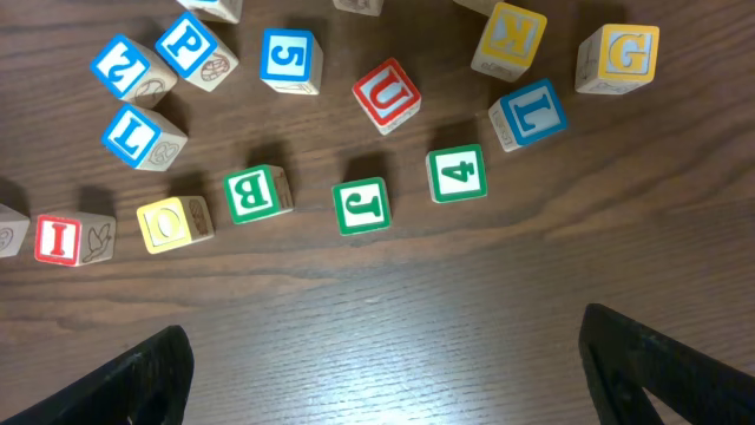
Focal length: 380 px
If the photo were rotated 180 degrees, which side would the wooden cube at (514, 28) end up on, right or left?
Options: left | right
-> left
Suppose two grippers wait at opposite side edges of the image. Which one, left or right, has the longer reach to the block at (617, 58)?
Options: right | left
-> left
